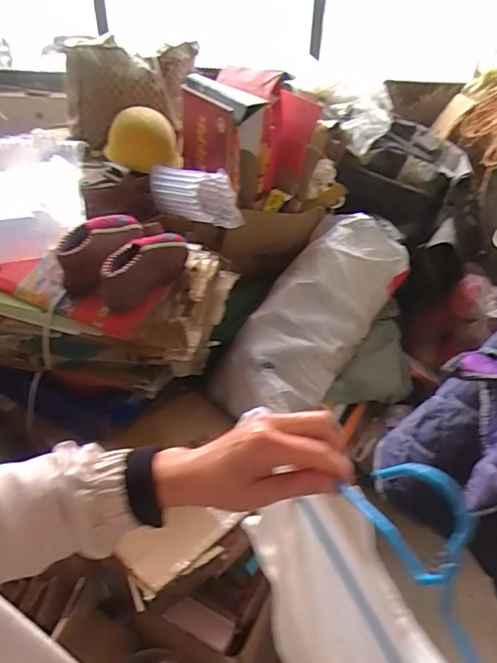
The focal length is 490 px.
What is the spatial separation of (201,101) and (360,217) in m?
0.57

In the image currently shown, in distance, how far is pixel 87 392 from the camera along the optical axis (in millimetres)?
1427

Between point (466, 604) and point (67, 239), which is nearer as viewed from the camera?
point (67, 239)

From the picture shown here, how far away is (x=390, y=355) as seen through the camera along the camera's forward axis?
5.294ft

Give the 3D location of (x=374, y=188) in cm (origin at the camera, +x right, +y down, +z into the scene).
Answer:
(41.8, -47.2, 162.1)

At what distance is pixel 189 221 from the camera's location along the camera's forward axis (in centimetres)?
138.5

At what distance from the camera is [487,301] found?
154.9 centimetres

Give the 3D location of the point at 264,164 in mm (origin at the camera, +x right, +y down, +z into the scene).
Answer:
(44, -456, 1336)

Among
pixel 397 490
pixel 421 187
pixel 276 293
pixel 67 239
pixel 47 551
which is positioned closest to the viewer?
pixel 47 551

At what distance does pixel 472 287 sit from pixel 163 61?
3.838 feet

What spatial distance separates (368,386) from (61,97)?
1.41 meters

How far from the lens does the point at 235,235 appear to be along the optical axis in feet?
4.49

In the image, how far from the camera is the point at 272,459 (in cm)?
37.7

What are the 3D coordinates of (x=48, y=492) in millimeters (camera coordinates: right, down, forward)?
(-162, 131, 397)

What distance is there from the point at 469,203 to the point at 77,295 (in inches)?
53.05

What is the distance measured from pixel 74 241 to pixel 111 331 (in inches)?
8.84

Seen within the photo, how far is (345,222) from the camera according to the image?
1.50m

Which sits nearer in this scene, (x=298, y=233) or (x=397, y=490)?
(x=397, y=490)

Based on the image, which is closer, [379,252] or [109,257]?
[109,257]

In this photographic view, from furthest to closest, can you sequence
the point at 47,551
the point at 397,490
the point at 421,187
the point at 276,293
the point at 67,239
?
the point at 421,187 → the point at 276,293 → the point at 67,239 → the point at 397,490 → the point at 47,551

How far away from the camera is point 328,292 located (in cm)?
138.8

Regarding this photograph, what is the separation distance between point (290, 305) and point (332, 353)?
17.8 centimetres

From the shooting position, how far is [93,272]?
111.0 centimetres
